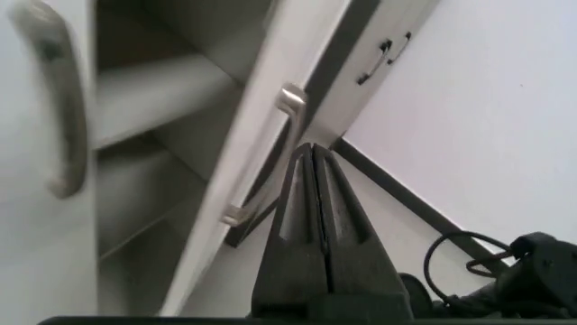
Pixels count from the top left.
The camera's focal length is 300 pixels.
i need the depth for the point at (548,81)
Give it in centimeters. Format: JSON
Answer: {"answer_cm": 83.8}
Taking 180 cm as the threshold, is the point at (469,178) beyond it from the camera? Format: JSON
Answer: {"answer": false}
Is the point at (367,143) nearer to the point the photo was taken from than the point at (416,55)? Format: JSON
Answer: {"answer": false}
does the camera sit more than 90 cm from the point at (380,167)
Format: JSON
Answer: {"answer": true}
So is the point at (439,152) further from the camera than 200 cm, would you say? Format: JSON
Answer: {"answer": false}
